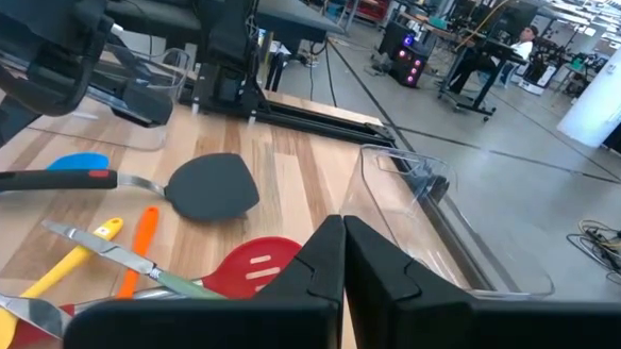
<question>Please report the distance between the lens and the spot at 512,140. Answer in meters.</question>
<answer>About 4.214 m.</answer>
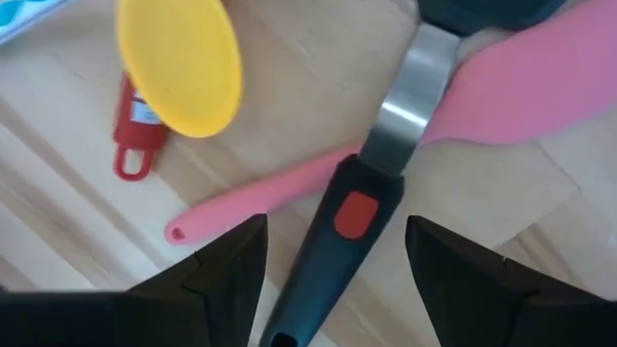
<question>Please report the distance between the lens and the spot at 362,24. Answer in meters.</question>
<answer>About 0.127 m.</answer>
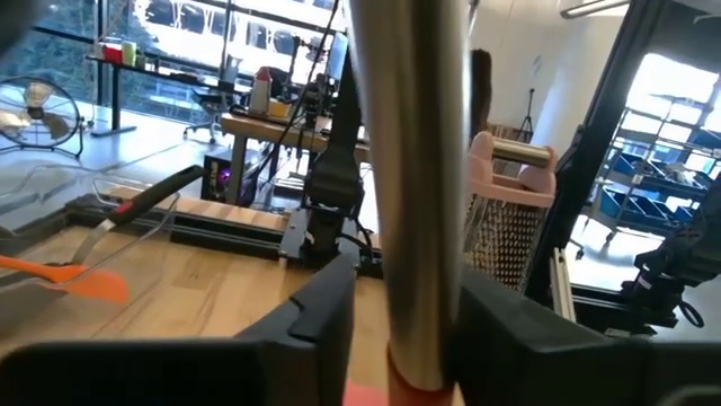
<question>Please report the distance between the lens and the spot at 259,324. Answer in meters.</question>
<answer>About 0.064 m.</answer>
